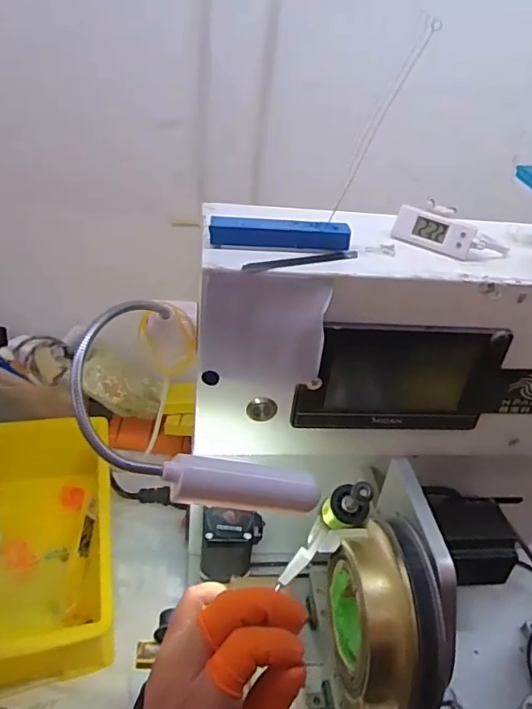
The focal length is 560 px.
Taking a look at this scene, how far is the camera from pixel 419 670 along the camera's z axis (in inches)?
12.30

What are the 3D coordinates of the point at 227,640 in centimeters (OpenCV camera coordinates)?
(-1.8, 13.1, 25.6)

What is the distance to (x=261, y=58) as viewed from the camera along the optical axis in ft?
1.75

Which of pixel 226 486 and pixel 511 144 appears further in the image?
pixel 511 144

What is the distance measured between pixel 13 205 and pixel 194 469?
433 mm

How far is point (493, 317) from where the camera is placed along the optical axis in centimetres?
35.6

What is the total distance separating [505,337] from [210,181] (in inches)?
13.80

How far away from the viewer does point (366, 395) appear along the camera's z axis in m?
0.46

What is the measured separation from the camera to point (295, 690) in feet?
0.86

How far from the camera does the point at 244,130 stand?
0.56 meters

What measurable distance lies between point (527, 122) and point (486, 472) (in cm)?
37.4

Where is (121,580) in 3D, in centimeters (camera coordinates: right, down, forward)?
(-13.4, 21.1, 52.3)

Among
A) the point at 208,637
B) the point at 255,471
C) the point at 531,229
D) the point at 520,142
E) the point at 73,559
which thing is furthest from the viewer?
the point at 520,142

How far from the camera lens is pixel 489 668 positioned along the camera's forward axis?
0.48 m

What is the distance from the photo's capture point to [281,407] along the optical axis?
1.275ft

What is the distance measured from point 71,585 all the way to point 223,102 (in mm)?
477

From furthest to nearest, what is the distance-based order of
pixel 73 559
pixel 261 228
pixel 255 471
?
pixel 73 559
pixel 261 228
pixel 255 471

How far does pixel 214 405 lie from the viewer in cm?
38.4

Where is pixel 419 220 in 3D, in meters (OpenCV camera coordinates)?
(0.102, -0.089, 0.372)

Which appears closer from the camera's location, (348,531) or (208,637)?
(208,637)

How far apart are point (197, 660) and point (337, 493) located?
0.515 feet

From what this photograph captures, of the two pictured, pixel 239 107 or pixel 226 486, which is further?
pixel 239 107

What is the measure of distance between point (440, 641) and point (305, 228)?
0.25m
